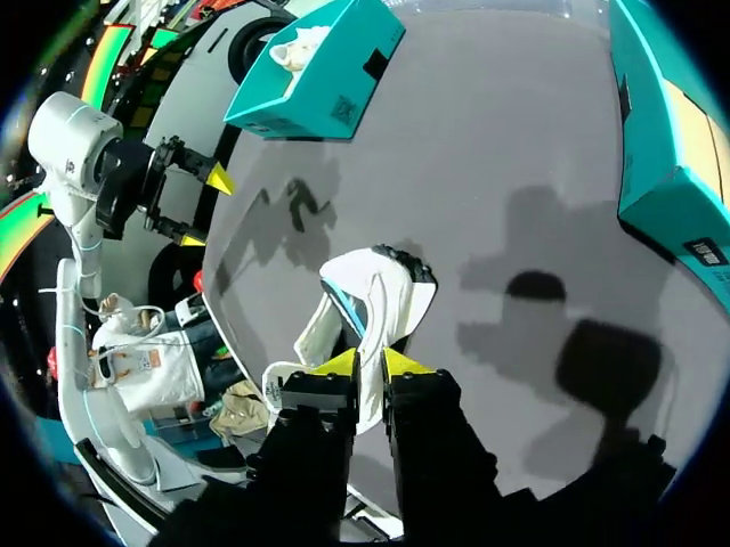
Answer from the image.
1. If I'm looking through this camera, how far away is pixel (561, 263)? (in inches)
7.5 in
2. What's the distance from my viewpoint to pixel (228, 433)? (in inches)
33.4 in
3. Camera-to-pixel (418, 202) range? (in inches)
11.5 in
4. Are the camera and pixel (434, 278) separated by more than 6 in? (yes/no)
yes
